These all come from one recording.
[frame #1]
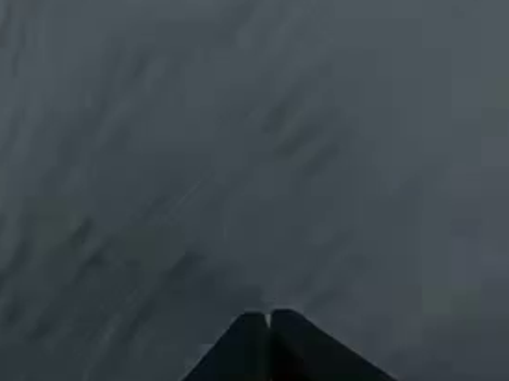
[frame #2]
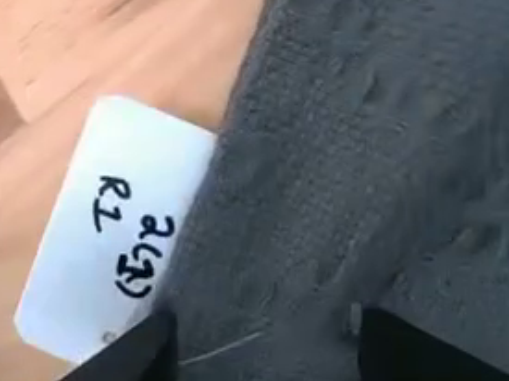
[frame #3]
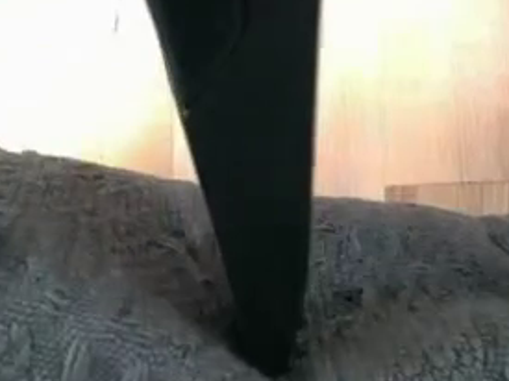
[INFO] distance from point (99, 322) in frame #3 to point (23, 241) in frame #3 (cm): 1.3
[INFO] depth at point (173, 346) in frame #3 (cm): 6.4
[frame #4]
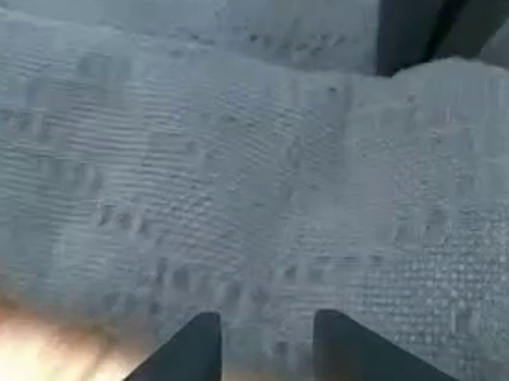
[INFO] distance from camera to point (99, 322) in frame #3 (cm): 6.3
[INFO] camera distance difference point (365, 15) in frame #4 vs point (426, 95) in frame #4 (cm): 8.6
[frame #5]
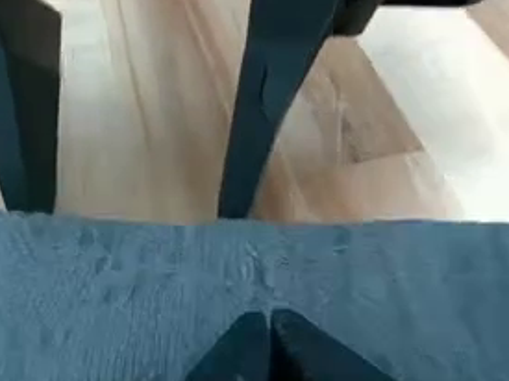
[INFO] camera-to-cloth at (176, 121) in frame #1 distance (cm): 11.2
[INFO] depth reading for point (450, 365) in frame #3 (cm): 6.6
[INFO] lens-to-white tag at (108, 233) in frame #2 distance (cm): 12.3
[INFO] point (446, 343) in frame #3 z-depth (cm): 6.8
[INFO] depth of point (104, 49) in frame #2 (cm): 12.0
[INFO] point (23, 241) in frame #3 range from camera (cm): 6.5
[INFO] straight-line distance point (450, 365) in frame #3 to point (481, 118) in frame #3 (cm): 7.0
